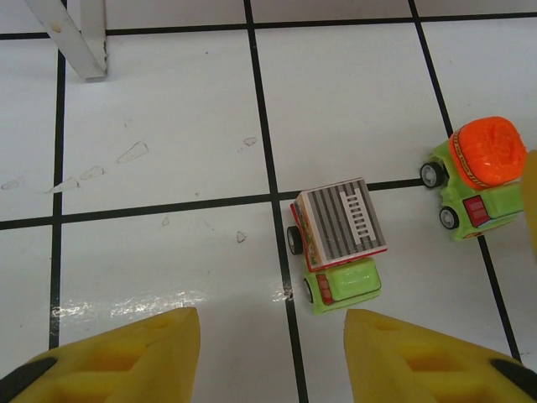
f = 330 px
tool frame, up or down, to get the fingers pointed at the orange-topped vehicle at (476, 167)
up
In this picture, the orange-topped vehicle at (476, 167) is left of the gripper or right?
right
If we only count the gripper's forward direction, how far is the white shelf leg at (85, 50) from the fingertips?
9.3 centimeters
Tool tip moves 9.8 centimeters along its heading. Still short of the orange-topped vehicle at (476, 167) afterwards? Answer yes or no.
no
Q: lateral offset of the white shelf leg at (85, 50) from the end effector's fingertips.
left by 8.4 centimeters
